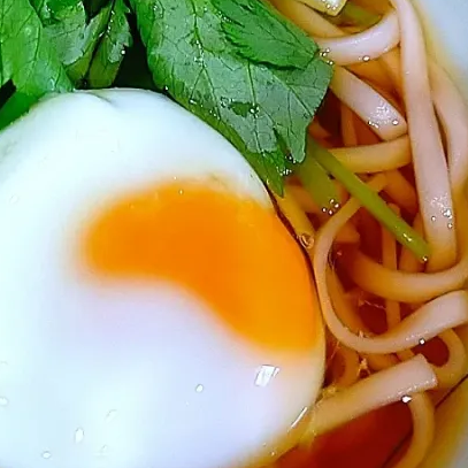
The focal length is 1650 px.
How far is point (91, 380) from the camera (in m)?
0.235
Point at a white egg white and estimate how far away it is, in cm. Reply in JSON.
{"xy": [78, 330], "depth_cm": 23.3}
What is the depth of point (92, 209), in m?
0.237
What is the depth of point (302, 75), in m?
0.252
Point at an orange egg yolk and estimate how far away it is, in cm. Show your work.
Location: (211, 258)
Edges: (100, 209), (316, 306)
Size in the image = sqrt((316 - 100)**2 + (306 - 209)**2) = 237 px
True size ~ 3.4 cm
Depth = focal length * true size / size in the image = 1650 * 3.4 / 237 = 23.7 cm
